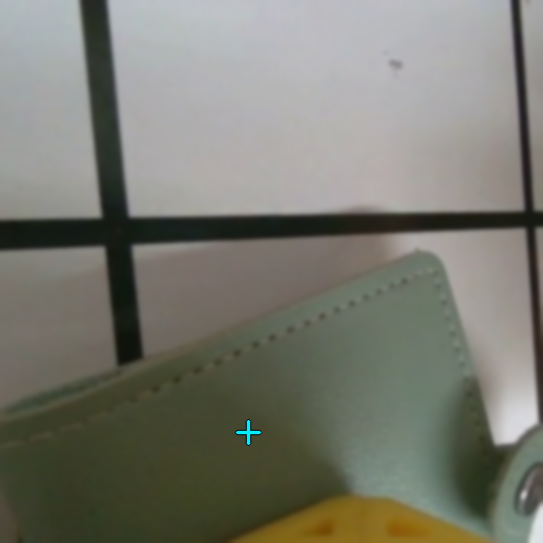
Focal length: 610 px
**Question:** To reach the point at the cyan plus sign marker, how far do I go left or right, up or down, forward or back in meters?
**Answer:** 0.015 left, 0.021 up, 0.004 back

